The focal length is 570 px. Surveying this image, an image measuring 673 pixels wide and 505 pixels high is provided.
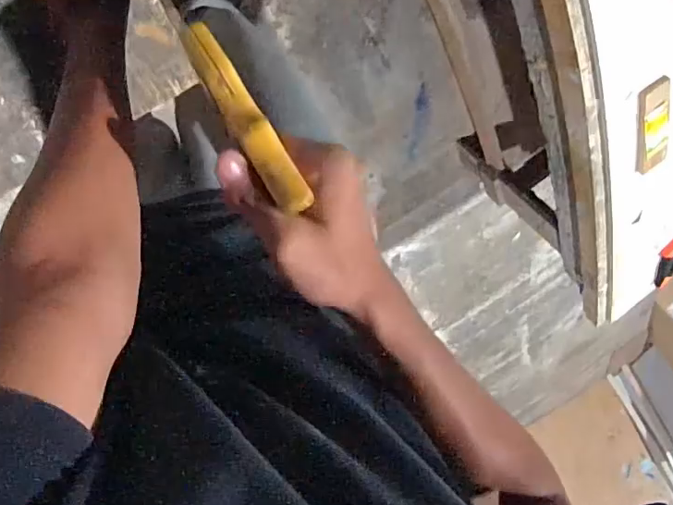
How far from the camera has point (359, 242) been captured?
1.086ft

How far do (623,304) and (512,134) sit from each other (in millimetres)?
696

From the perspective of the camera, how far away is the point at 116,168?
0.327 metres

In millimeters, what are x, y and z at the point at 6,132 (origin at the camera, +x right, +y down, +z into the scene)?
(-321, -110, 485)

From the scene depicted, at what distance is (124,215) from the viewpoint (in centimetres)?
31.5

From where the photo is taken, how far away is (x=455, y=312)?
1.988 meters

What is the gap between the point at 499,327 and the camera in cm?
218.3

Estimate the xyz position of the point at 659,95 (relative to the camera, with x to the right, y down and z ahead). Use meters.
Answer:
(0.541, -0.216, 0.803)

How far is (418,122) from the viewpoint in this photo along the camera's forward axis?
1.541 metres

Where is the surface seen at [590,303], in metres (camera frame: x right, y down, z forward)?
(0.564, 0.134, 1.179)

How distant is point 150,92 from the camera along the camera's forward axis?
508 mm

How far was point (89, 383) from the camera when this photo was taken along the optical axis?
24.5 cm

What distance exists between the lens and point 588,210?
3.197 feet

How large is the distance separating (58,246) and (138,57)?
28.3 cm
